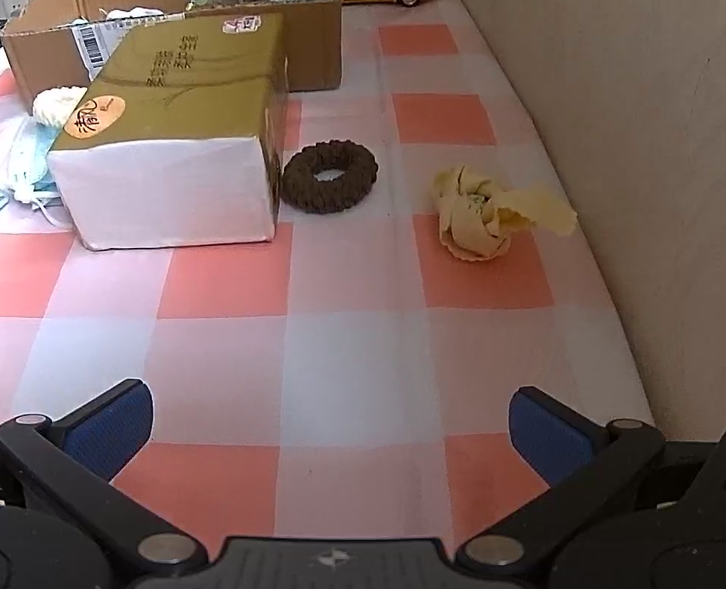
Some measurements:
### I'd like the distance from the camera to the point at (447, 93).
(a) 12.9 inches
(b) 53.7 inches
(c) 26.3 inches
a

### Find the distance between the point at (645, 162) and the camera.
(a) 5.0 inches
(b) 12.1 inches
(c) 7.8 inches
c

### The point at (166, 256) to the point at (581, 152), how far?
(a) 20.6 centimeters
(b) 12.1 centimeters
a

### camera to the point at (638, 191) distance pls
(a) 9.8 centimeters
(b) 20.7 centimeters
b

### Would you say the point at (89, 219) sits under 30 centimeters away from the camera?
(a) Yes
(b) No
a

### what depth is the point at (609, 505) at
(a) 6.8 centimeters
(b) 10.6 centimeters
a

